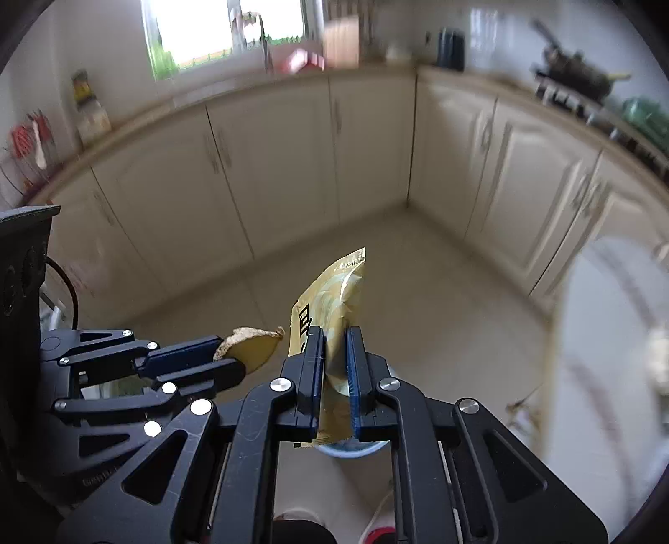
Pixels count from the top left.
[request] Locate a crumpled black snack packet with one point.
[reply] I can't tell, because I don't see any crumpled black snack packet.
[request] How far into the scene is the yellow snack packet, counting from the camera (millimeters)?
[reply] 125 mm
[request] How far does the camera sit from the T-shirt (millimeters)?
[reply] I don't see any T-shirt in this image.
